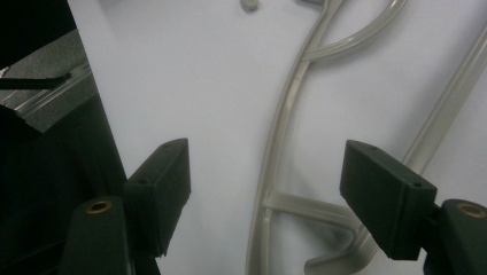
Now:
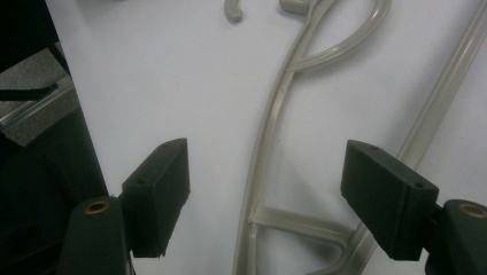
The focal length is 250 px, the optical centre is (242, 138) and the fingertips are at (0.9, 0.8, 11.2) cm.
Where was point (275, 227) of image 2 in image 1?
[287, 211]
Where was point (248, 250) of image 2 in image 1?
[262, 233]
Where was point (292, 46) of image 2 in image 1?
[308, 35]
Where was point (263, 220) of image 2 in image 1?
[276, 205]
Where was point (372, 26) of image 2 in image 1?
[390, 16]
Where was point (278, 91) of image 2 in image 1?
[293, 81]
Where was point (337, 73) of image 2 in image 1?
[352, 64]
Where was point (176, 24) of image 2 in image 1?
[192, 13]
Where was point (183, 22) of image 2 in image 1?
[198, 11]
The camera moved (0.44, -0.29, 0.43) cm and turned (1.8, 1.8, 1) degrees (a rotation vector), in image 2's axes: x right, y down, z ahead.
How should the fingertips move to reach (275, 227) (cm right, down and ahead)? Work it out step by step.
Match in image 1: (287, 211)
Lens distortion: small
Without the rotation = (287, 211) rotated by (-1.8, -1.8, -1) degrees = (281, 218)
Shift in y = 218 - 227 = -9 px, too small to triangulate
Estimated depth: about 13.2 cm
Right of the camera = (x - centre x) * depth / focal length = (275 - 242) * 13.2 / 250 = 1.7 cm
Down from the camera = (y - centre y) * depth / focal length = (227 - 138) * 13.2 / 250 = 4.7 cm
Offset = (right, down, depth) - fingertips = (1.7, 4.7, 13.2) - (0.9, 0.8, 11.2) = (0.8, 3.9, 2.0) cm
Between the fingers? no
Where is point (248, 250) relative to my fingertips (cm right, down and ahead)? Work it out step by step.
Match in image 1: (262, 233)
Lens distortion: small
Without the rotation = (262, 233) rotated by (-1.8, -1.8, -1) degrees = (256, 242)
Shift in x = 256 - 248 = 8 px, too small to triangulate
Estimated depth: about 13.6 cm
Right of the camera = (x - centre x) * depth / focal length = (248 - 242) * 13.6 / 250 = 0.3 cm
Down from the camera = (y - centre y) * depth / focal length = (250 - 138) * 13.6 / 250 = 6.1 cm
Offset = (right, down, depth) - fingertips = (0.3, 6.1, 13.6) - (0.9, 0.8, 11.2) = (-0.6, 5.3, 2.4) cm
Between the fingers? no
